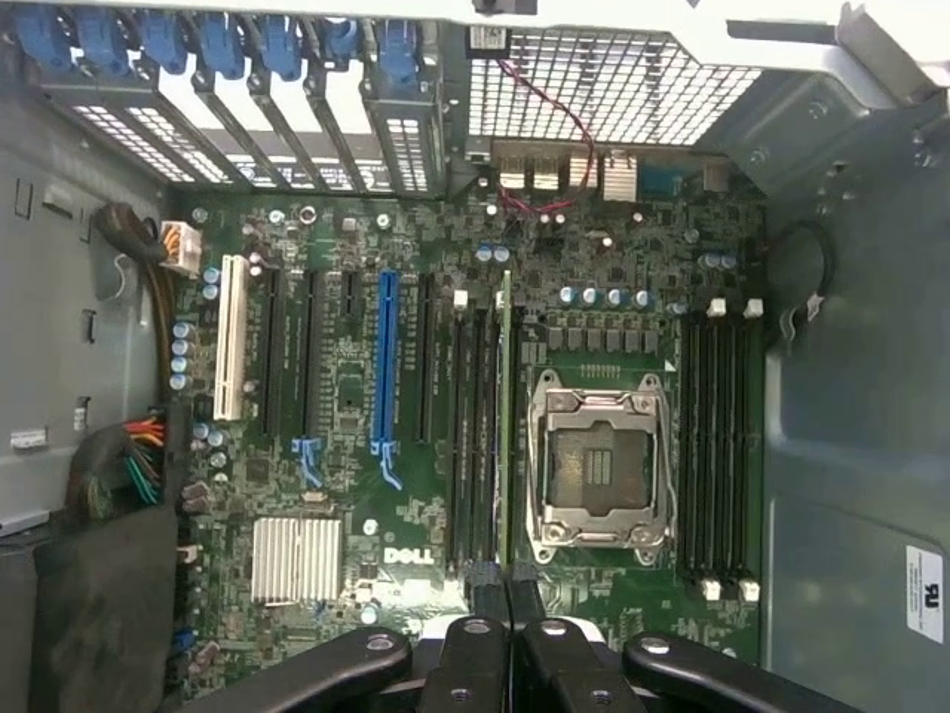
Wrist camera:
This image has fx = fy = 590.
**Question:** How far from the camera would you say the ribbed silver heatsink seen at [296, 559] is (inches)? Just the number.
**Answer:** 11.9

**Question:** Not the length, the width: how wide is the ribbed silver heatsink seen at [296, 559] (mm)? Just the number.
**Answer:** 45

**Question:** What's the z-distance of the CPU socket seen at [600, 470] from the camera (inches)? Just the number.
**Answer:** 12.4

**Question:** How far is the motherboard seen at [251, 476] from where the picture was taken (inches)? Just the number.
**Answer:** 12.3

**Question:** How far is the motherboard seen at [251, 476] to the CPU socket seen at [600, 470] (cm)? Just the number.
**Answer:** 18.7

